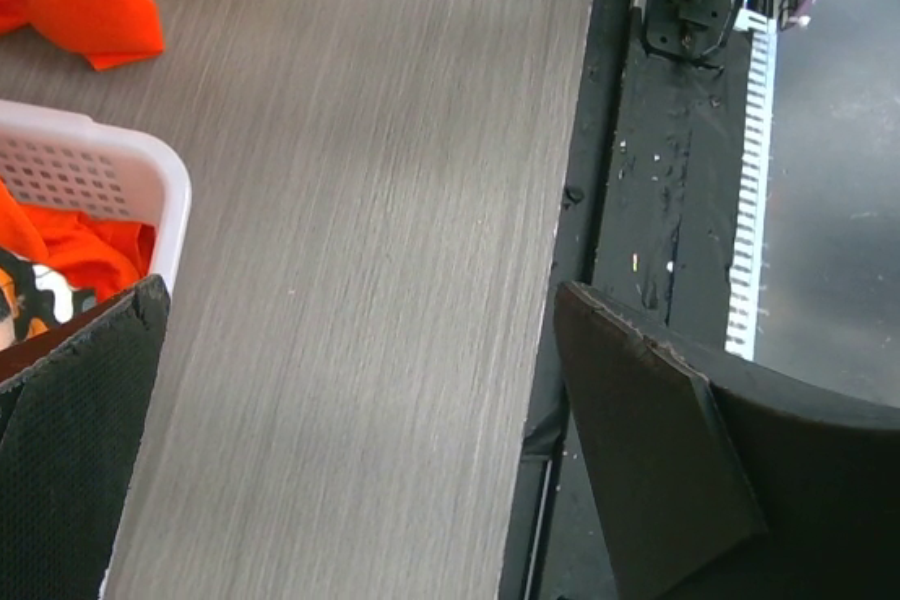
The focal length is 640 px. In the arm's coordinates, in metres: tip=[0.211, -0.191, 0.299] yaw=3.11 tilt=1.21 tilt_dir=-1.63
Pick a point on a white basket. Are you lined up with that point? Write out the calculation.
White basket: at (57, 158)
Spot straight below the gripper: (337, 383)
Gap right in the image ≈ -0.163 m
Gap up in the image ≈ 0.115 m
Image right, in the arm's axes = (cos(yaw), sin(yaw)) = (cos(3.11), sin(3.11)) = (-1.000, 0.032)
Image up, in the arm's axes = (-sin(yaw), cos(yaw)) = (-0.032, -1.000)
Move = gap right × image right + gap up × image up = -0.163 × (-1.000, 0.032) + 0.115 × (-0.032, -1.000) = (0.159, -0.120) m
New position = tip + move = (0.211, -0.191) + (0.159, -0.120) = (0.370, -0.311) m
Length of the move = √(0.159² + (-0.120)²) = 0.199 m
Lined up (within 0.02 m)? 0.199 ≥ 0.02, so no
